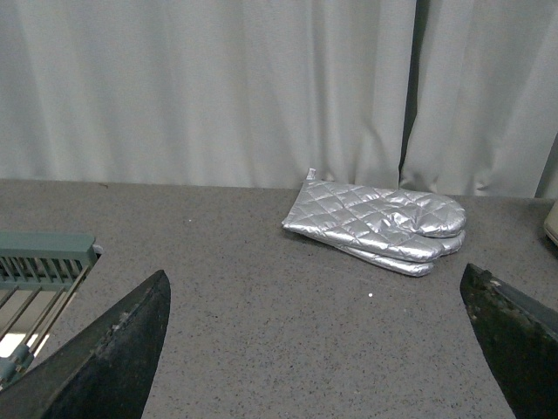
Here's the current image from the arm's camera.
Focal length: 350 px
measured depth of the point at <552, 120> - 56.9 cm.
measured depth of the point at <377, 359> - 36.6 cm.
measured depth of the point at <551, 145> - 59.5 cm.
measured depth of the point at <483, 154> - 61.8 cm.
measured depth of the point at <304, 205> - 54.0 cm.
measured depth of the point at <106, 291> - 43.9 cm.
